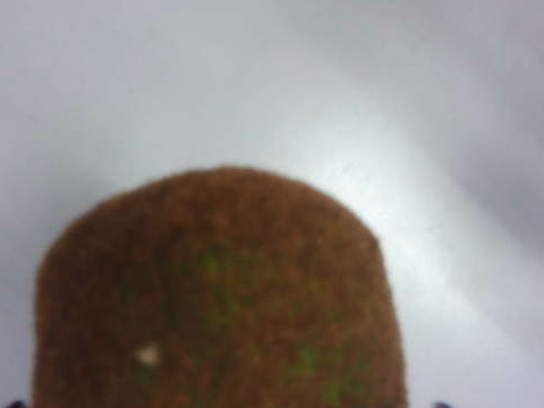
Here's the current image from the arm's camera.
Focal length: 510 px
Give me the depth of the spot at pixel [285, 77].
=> The spot at pixel [285, 77] sits about 17.0cm away.
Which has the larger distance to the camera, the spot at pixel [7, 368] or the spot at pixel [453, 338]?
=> That's the spot at pixel [453, 338].
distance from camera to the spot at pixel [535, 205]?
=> I'd estimate 18.3cm.
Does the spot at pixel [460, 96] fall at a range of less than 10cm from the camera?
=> no
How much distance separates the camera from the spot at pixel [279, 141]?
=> 16.9cm.
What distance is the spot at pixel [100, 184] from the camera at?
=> It's about 15.9cm away.
